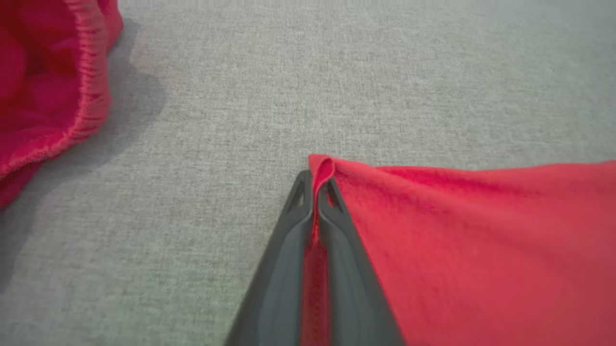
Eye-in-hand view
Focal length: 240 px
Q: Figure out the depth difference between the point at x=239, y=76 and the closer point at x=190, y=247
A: The distance from the camera to the point at x=239, y=76 minus the distance to the point at x=190, y=247 comes out to 0.034 m.
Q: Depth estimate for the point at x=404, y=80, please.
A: From where the picture was taken, the point at x=404, y=80 is about 0.126 m away.
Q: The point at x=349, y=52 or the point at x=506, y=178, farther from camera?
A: Comparing the point at x=506, y=178 and the point at x=349, y=52, the more distant object is the point at x=349, y=52.
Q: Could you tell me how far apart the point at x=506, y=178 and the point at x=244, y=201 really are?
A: The direct distance between the point at x=506, y=178 and the point at x=244, y=201 works out to 0.116 m.
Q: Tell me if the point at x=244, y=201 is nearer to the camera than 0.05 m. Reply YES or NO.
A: NO
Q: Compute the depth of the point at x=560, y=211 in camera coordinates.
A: The depth of the point at x=560, y=211 is 0.097 m.
